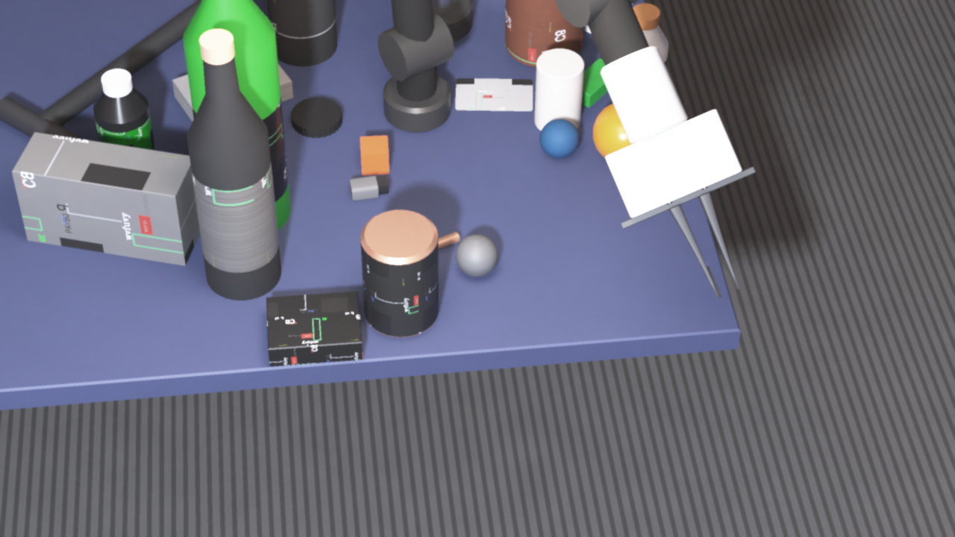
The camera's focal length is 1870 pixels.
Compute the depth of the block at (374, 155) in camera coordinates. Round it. 2.0 meters
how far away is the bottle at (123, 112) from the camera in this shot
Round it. 1.9 meters
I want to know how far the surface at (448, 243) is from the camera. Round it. 1.9 meters
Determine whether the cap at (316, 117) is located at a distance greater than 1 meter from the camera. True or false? true
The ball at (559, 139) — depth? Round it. 2.0 meters
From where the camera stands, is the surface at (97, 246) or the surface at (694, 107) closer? the surface at (97, 246)
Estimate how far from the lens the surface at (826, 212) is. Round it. 2.9 meters
